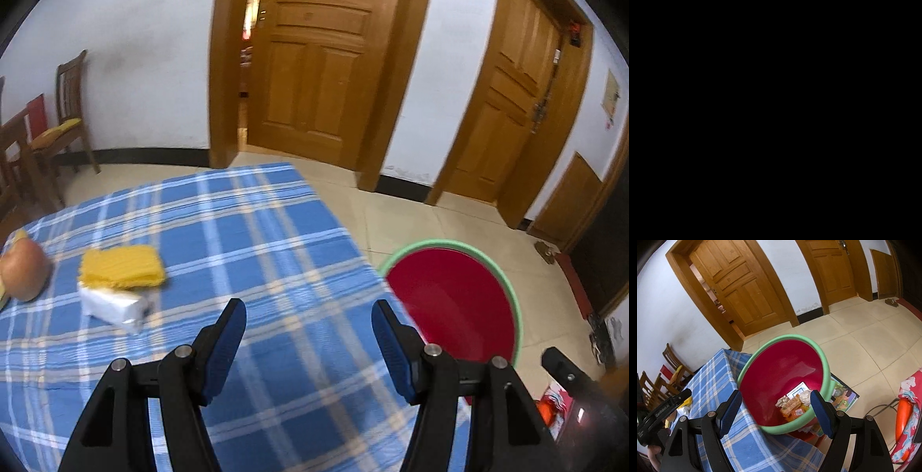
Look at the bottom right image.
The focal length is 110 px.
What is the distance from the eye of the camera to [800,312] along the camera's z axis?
3.962 feet

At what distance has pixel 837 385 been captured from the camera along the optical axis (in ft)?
1.296

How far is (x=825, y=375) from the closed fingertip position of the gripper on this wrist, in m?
0.105

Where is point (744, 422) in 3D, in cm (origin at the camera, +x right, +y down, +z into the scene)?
(-6.0, 11.0, 17.4)

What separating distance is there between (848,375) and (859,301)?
1.351m

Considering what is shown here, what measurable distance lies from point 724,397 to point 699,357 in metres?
1.714

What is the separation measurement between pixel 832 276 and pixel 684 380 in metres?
3.268

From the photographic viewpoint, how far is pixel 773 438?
19.2cm

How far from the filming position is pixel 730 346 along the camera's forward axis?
57.23 inches

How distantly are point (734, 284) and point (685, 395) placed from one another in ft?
4.892

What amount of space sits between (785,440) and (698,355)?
1.840 metres

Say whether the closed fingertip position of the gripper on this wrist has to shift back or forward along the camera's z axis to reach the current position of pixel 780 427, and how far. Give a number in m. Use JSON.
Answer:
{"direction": "forward", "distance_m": 0.036}

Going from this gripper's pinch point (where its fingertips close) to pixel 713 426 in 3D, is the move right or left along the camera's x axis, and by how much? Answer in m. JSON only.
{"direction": "left", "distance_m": 0.045}

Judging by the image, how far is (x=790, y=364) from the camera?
37.1cm

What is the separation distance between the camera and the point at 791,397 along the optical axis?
436 mm

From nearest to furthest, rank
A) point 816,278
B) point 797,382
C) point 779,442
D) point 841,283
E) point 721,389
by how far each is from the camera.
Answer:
point 779,442 < point 721,389 < point 797,382 < point 816,278 < point 841,283

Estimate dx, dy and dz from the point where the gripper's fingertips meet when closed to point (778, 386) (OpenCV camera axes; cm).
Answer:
(0.3, 6.1, 30.4)

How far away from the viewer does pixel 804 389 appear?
0.428 m

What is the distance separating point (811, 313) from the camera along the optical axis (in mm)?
1215

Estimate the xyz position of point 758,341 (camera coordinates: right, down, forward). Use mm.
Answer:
(-256, -290, 1494)

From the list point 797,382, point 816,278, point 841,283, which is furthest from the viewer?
point 841,283

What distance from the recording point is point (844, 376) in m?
0.679

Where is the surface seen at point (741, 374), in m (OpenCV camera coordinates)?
(-0.104, 0.035, 0.315)

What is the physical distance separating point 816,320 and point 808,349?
116.1 centimetres

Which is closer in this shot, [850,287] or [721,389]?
[721,389]

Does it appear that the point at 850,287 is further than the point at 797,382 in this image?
Yes
